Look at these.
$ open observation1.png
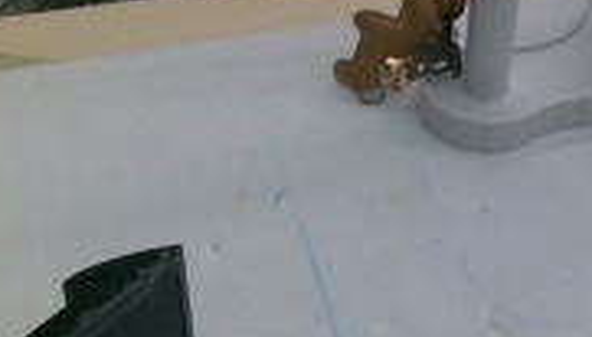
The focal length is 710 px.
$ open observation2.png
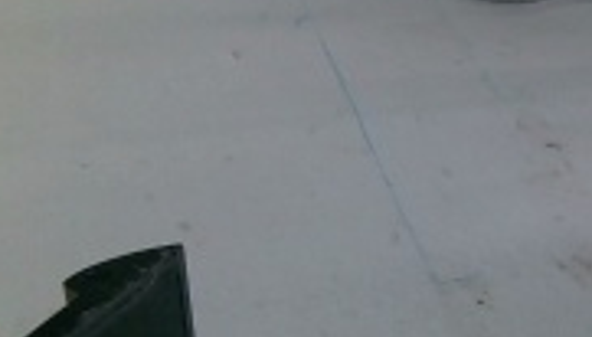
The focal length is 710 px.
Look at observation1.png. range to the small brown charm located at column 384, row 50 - 322 millimeters
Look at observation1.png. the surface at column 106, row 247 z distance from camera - 283 millimeters
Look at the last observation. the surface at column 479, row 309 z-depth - 181 millimeters
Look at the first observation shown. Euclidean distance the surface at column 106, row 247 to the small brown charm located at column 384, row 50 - 142 millimeters
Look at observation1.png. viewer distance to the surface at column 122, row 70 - 363 millimeters
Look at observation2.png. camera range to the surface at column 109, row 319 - 79 millimeters
